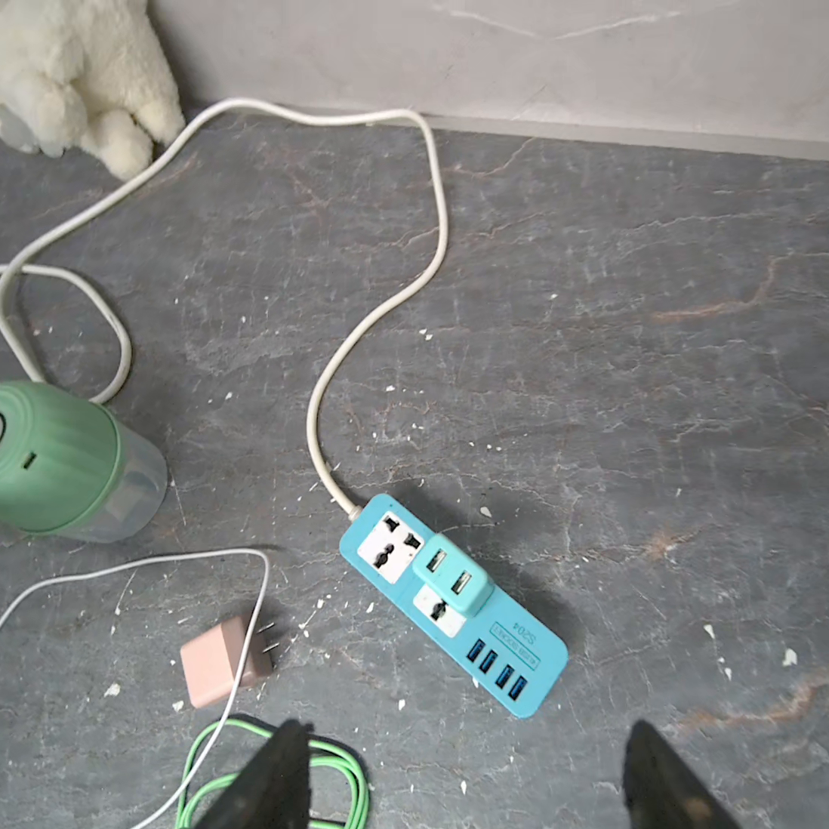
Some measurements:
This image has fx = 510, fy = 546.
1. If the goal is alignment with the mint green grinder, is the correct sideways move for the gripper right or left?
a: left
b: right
a: left
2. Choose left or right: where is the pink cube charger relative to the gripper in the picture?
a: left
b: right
a: left
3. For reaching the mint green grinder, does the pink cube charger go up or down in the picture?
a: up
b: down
a: up
